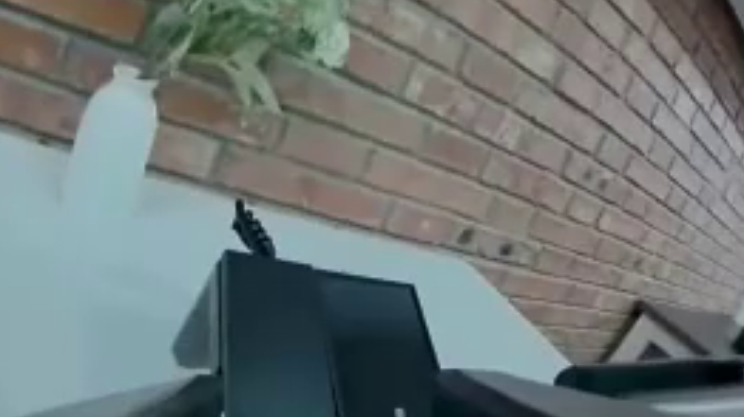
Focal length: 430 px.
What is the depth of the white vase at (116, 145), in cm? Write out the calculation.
True size ~ 6.0 cm
Edges: (76, 133), (147, 155)
Apparent size = sqrt((147 - 76)**2 + (155 - 133)**2) = 74 px
Distance from the camera = focal length * true size / apparent size = 430 * 6.0 / 74 = 34.9 cm
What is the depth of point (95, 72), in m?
0.41
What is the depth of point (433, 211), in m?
0.62
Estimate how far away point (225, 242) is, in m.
0.41
